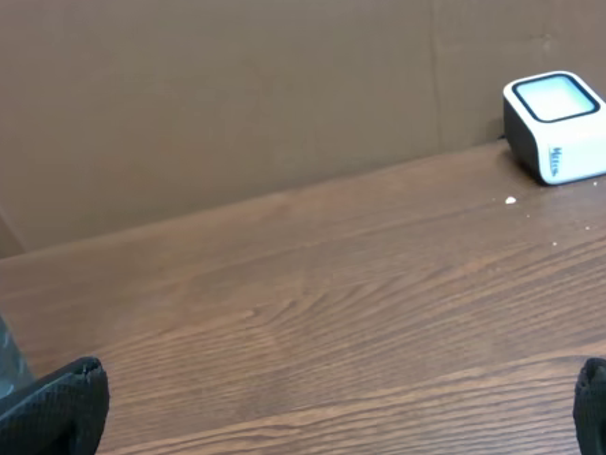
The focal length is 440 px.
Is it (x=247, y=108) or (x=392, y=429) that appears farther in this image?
(x=247, y=108)

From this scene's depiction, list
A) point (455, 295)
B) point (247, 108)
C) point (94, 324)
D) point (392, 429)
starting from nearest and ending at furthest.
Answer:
point (392, 429)
point (455, 295)
point (94, 324)
point (247, 108)

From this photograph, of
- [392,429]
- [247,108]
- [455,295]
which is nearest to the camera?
[392,429]

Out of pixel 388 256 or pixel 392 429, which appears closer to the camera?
pixel 392 429

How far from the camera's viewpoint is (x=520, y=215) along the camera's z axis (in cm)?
43.3

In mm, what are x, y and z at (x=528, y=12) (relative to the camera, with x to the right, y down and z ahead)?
(285, -271, 536)

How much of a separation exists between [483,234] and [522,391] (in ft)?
0.611

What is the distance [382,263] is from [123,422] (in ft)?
0.830

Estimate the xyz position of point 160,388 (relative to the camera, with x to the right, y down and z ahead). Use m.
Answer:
(-0.112, 0.127, 0.357)

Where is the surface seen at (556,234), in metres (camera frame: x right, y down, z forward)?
(0.234, 0.006, 0.392)

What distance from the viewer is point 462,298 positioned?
354 millimetres

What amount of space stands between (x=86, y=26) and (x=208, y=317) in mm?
401

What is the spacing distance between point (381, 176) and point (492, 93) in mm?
190

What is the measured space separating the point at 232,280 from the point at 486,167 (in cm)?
34.0

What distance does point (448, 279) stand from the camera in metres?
0.379

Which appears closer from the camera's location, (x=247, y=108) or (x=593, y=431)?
(x=593, y=431)

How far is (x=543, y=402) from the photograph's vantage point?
0.257 meters

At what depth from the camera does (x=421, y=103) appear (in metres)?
0.594

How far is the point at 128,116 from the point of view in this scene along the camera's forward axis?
0.617 metres

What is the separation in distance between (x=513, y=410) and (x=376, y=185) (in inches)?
14.22

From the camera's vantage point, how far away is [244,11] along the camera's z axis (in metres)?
0.547

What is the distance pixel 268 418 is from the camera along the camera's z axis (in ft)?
0.996

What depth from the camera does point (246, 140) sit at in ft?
2.059
